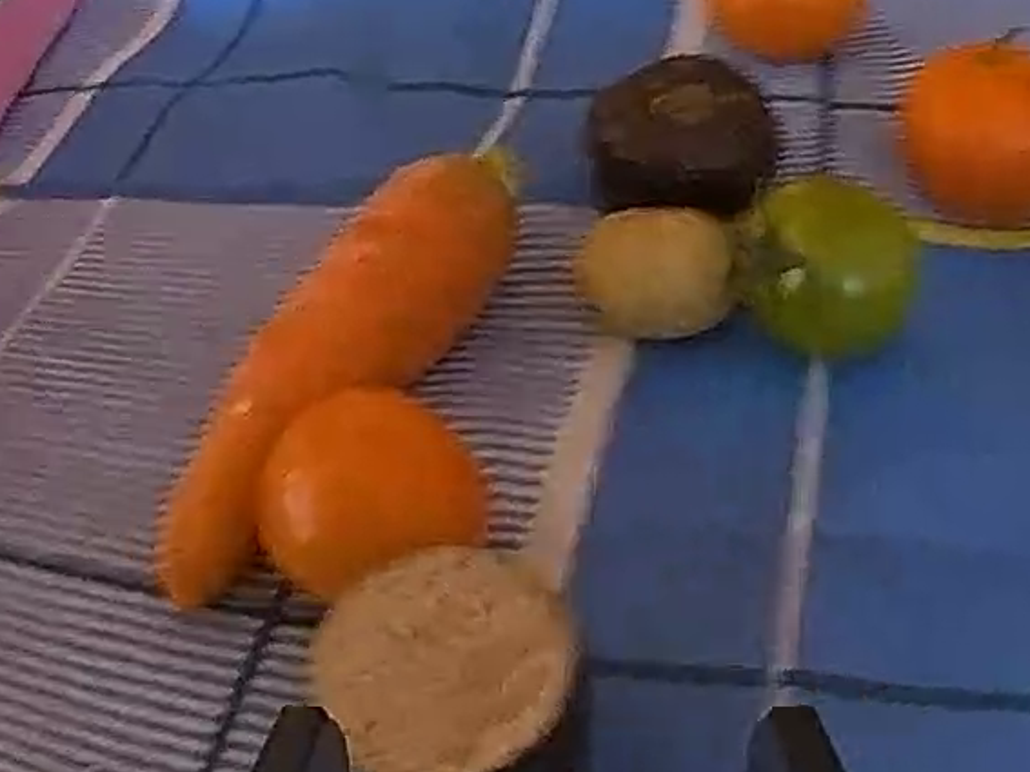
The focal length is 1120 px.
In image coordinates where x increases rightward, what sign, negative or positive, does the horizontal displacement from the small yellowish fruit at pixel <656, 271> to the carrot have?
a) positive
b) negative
b
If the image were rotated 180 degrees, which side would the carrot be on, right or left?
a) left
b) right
b
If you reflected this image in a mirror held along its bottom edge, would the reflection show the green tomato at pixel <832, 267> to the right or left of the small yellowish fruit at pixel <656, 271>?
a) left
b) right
b
